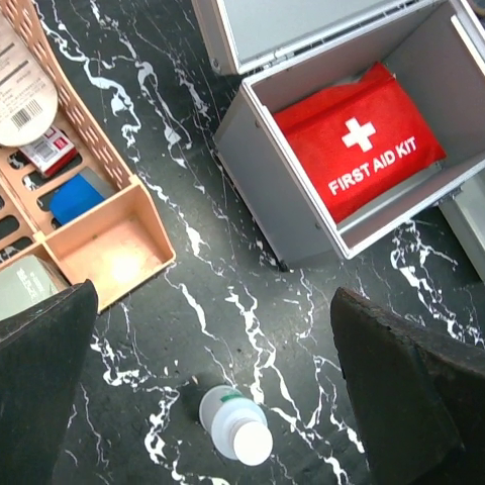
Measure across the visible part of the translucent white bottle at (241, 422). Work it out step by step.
Real size ≈ 4.4 cm
Edges: (212, 440), (262, 410)
Apparent size = √((262 − 212)² + (440 − 410)²) = 58 px
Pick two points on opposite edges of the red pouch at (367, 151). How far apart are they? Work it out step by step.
Real size ≈ 12.6 cm
Edges: (329, 88), (390, 188)
Apparent size = √((390 − 329)² + (188 − 88)²) = 117 px
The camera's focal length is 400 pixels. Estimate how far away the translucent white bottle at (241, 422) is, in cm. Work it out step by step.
Distance from the camera = focal length × real size / apparent size = 400 × 4.4 / 58 = 30.3 cm
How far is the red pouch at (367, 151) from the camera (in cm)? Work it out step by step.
Distance from the camera = focal length × real size / apparent size = 400 × 12.6 / 117 = 43.1 cm
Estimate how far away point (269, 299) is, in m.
0.40
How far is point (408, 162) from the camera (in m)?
0.42
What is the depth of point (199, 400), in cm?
37.1
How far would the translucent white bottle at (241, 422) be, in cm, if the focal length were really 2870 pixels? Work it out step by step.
Distance from the camera = focal length × real size / apparent size = 2870 × 4.4 / 58 = 217.7 cm
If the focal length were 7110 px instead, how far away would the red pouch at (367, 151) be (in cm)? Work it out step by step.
Distance from the camera = focal length × real size / apparent size = 7110 × 12.6 / 117 = 765.7 cm
